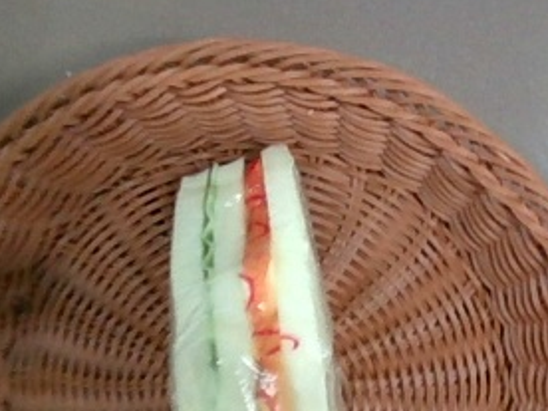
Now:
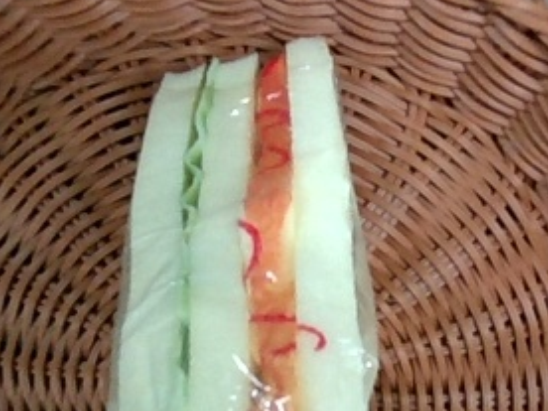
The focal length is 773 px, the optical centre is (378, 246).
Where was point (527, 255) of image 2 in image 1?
[446, 274]
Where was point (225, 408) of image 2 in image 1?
[239, 387]
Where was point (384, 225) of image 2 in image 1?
[342, 263]
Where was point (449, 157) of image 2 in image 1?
[383, 212]
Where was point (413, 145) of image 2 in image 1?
[357, 206]
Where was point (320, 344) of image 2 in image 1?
[295, 345]
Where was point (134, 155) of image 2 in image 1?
[166, 233]
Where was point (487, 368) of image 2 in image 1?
[426, 356]
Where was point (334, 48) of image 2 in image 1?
[295, 145]
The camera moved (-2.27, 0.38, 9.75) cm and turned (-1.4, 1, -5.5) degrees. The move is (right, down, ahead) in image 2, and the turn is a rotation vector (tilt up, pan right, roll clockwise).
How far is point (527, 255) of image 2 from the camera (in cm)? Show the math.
Match in image 1: (446, 274)
Lens distortion: small
Without the rotation = (446, 274) rotated by (1.4, -1, 5.5) degrees = (430, 261)
Shift in x = 430 - 527 = -97 px
Pixels from centre = 430 - 378 = 52 px
Depth = (focal length × move right - pixels from centre × move ahead) / shift = (773 × (-2.27) - 52 × 9.75) / (-97) = (-1754.71 - 507) / (-97) = -2261.71 / (-97) = 23.3 cm
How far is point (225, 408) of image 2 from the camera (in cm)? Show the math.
Match in image 1: (239, 387)
Lens distortion: small
Without the rotation = (239, 387) rotated by (1.4, -1, 5.5) degrees = (214, 353)
Shift in y = 353 - 408 = -55 px
Pixels from centre = 353 - 246 = 107 px
Depth = (focal length × move down - pixels from centre × move ahead) / shift = (773 × 0.38 - 107 × 9.75) / (-55) = (293.74 - 1043.25) / (-55) = -749.51 / (-55) = 13.6 cm
